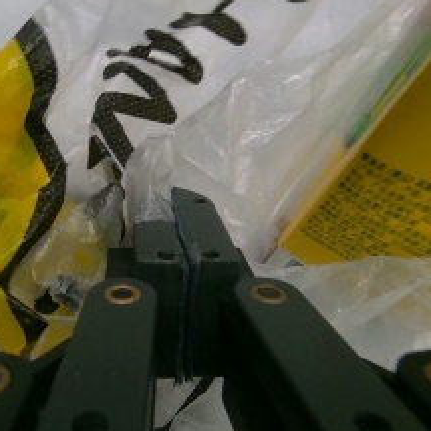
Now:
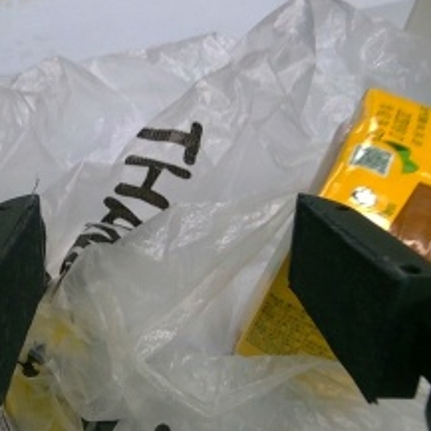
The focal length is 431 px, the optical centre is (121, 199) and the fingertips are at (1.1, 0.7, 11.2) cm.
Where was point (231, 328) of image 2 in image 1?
[272, 216]
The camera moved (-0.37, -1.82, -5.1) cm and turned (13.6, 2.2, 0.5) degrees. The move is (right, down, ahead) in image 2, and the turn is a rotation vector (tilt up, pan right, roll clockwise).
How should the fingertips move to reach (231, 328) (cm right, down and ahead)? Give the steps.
In image 1: (272, 216)
Lens distortion: small
Without the rotation = (272, 216) rotated by (-13.6, -2.2, -0.5) degrees = (260, 319)
Disparity in x = 260 - 231 = 29 px
Pixels from centre = 260 - 121 = 139 px
Depth = (focal length * move right - pixels from centre * move ahead) / disparity = (431 * (-0.37) - 139 * (-5.1)) / 29 = (-159.47 - (-708.9)) / 29 = 549.43 / 29 = 18.9 cm
Right of the camera = (x - centre x) * depth / focal length = (231 - 121) * 18.9 / 431 = 4.8 cm
Down from the camera = (y - centre y) * depth / focal length = (328 - 199) * 18.9 / 431 = 5.7 cm
Offset = (right, down, depth) - fingertips = (4.8, 5.7, 18.9) - (1.1, 0.7, 11.2) = (3.7, 5.0, 7.7) cm
Would the fingertips close on that exact spot? no
